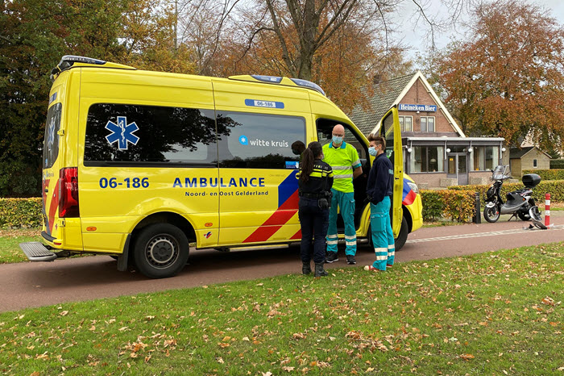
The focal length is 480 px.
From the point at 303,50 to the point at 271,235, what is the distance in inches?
339

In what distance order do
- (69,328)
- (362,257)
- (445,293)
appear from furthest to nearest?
(362,257), (445,293), (69,328)

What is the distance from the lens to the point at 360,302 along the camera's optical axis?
5.48m

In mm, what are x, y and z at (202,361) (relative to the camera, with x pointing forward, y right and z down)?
(3934, -646, 1408)

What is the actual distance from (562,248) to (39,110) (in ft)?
65.3

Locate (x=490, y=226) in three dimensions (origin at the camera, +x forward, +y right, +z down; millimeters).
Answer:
(13055, 5630, 1034)

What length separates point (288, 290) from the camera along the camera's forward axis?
6.11 meters

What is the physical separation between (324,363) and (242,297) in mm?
2064

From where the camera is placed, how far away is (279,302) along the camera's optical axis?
18.2 feet

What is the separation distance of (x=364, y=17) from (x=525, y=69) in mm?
27589

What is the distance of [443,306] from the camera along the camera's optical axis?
5.34 meters

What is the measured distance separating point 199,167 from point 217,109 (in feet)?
3.13

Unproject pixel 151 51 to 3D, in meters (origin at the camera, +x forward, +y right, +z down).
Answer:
(22.61, -6.09, -6.39)

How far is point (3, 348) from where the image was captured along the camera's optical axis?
415 centimetres

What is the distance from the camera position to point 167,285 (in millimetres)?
6629

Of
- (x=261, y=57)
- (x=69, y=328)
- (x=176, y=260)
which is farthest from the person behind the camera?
(x=261, y=57)

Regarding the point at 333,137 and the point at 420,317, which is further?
the point at 333,137

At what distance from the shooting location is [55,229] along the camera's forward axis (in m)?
6.49

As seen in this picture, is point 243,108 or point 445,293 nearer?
point 445,293

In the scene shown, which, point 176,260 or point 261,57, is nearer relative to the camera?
point 176,260

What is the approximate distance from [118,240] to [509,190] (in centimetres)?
1577

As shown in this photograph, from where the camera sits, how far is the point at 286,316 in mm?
5000

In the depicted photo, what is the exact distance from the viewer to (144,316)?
4.99m
